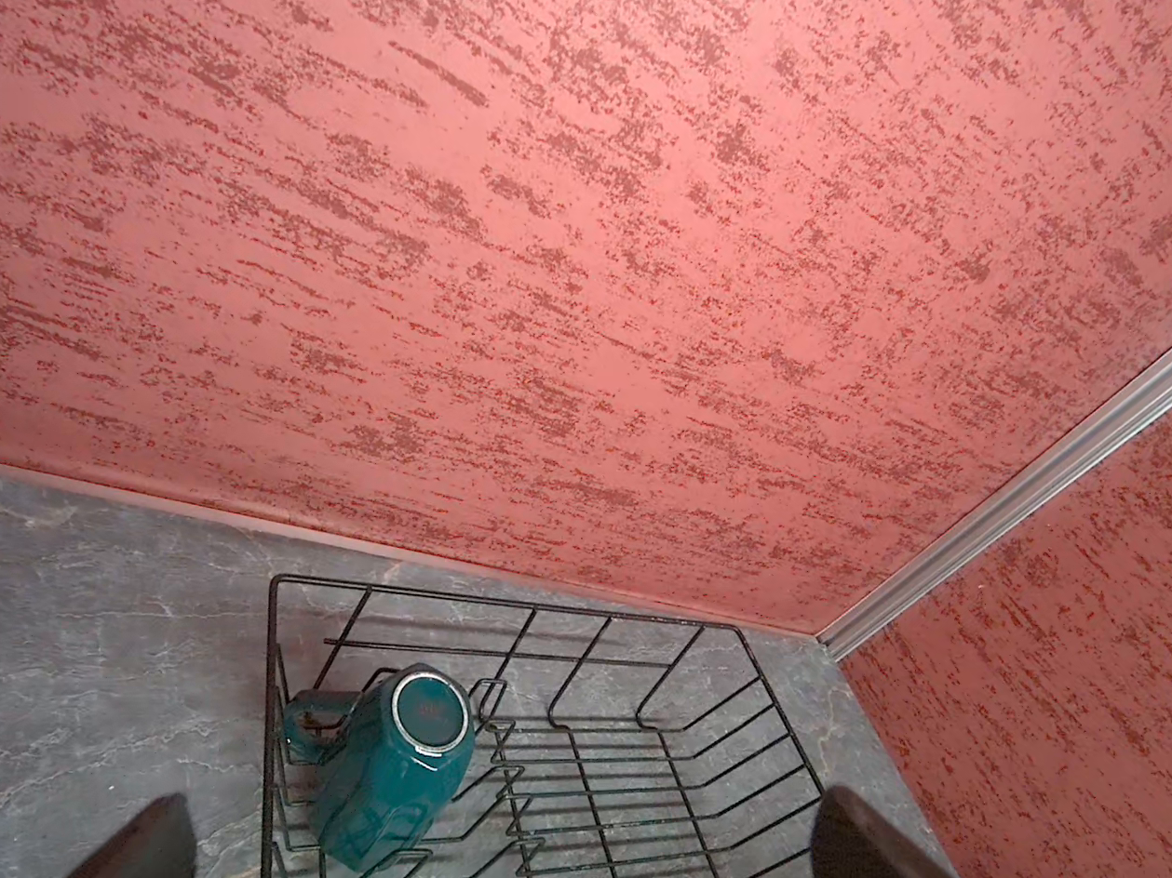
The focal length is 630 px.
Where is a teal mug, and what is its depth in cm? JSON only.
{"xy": [397, 765], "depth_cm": 34.3}
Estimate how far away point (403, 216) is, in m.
0.432
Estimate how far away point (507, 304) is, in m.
0.491
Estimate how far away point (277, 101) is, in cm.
37.6
